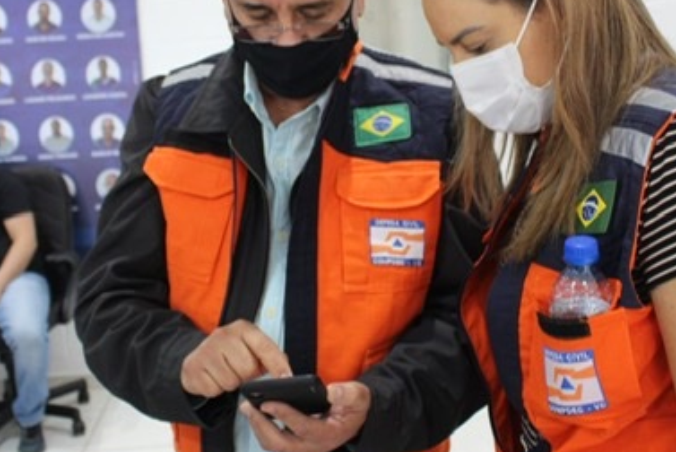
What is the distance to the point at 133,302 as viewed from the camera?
4.22ft

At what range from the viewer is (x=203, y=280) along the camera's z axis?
127 centimetres

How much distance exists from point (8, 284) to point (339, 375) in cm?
298

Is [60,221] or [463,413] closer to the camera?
[463,413]

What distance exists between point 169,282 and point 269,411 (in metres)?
0.31

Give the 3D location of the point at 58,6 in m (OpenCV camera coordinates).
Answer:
(-1.34, -1.05, 4.06)

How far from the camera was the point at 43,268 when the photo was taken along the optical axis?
13.2 ft

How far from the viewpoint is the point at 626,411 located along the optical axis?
950mm

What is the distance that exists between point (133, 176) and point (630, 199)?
2.43ft

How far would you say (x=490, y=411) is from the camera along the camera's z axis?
4.13 feet

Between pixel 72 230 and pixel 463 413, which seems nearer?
pixel 463 413

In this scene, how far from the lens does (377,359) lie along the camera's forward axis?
1.26m

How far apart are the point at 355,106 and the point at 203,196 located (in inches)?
10.3

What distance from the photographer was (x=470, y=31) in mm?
1047

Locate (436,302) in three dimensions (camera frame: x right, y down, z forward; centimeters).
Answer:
(15, 11, 129)

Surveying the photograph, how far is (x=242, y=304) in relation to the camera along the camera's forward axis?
1.26 metres

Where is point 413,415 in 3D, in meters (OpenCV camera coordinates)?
(0.10, 0.26, 1.18)

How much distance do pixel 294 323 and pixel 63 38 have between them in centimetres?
330

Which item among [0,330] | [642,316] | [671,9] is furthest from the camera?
[0,330]

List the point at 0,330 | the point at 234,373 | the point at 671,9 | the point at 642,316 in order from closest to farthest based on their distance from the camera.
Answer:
1. the point at 642,316
2. the point at 234,373
3. the point at 671,9
4. the point at 0,330

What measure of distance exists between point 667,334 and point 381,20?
331 cm

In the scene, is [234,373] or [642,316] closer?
[642,316]

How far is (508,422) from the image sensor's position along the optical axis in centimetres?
120
